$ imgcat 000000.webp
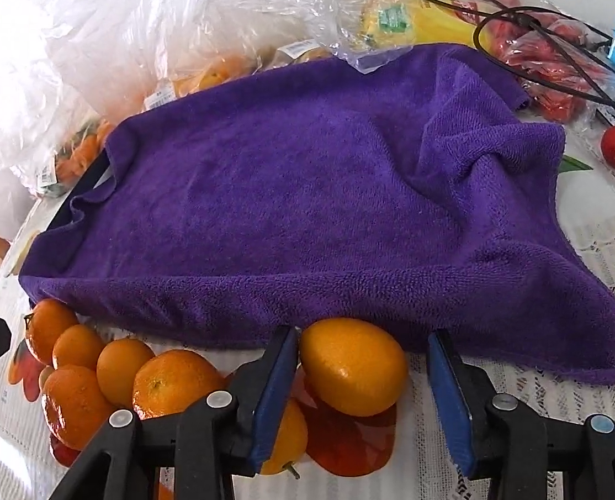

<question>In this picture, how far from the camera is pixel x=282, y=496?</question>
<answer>10.4 centimeters.</answer>
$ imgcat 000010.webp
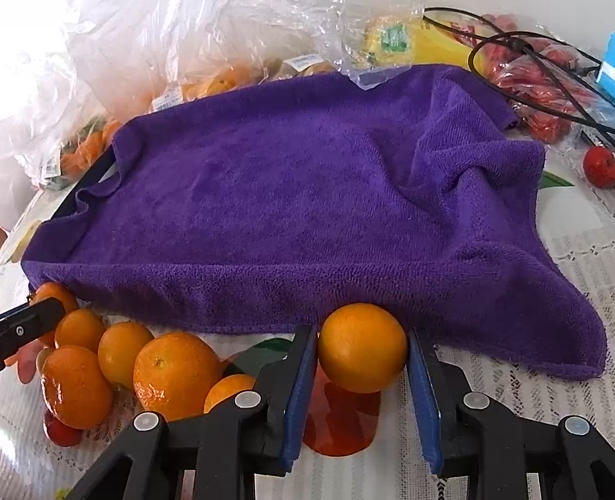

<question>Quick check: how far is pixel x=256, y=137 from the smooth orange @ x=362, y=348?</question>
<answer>22.7 centimeters.</answer>
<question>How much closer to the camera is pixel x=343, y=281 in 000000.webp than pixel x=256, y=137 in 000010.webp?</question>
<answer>17.0 centimeters.</answer>
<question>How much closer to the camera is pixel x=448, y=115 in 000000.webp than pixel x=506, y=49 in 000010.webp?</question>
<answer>6.3 centimeters.</answer>
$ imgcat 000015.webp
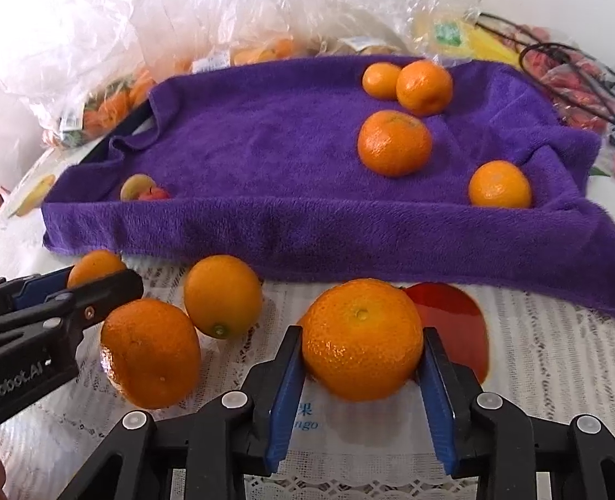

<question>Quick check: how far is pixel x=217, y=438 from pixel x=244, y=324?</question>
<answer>6.9 centimeters.</answer>
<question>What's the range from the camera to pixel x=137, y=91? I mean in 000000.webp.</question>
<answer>31.1 centimeters.</answer>
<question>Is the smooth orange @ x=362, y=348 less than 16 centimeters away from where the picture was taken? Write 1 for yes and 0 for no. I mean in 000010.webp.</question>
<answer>1</answer>
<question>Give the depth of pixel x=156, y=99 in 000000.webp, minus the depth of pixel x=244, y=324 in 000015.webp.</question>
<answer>18.4 centimeters.</answer>
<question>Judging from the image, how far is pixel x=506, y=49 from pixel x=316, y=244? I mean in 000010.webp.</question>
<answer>23.4 centimeters.</answer>
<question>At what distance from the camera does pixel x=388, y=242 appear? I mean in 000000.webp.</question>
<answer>15.4 centimeters.</answer>
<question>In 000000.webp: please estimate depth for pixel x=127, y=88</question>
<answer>30.0 centimeters.</answer>
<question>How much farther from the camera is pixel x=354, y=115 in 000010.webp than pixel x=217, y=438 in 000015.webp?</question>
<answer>18.9 centimeters.</answer>
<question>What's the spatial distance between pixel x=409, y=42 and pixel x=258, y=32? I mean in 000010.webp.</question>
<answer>13.7 centimeters.</answer>
